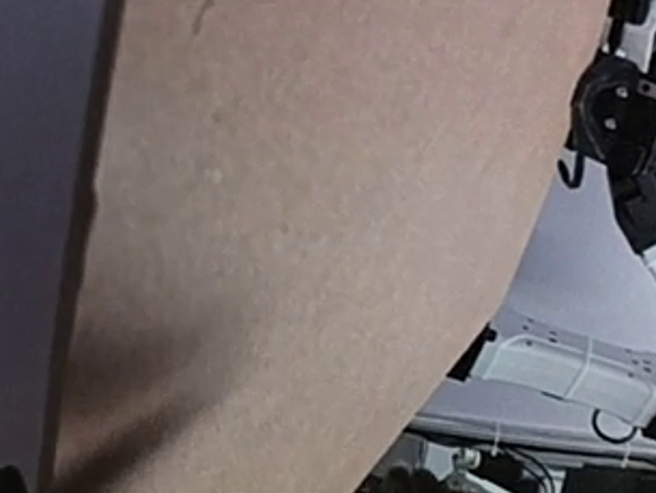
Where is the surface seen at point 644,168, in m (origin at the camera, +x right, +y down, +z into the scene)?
(0.224, -0.047, 0.485)

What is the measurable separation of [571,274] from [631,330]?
11.0 centimetres

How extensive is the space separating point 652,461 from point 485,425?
24.5 cm

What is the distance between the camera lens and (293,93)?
0.11 meters

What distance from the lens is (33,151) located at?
0.686 feet

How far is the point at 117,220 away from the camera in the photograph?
0.263ft

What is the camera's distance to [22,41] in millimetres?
194

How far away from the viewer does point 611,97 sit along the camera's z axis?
1.444ft

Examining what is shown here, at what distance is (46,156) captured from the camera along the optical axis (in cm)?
21.6

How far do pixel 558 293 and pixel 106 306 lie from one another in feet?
2.74

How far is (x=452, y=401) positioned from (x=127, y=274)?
92.2 centimetres

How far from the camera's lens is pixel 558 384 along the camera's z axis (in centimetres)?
66.9

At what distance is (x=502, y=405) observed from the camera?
0.95 m

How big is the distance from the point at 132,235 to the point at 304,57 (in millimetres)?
40

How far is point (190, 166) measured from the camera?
90mm

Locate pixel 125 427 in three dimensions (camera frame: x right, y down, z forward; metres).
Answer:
(-0.027, 0.026, 0.098)

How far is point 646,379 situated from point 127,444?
0.65 metres

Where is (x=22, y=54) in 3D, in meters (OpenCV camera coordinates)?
(-0.089, -0.055, 0.195)
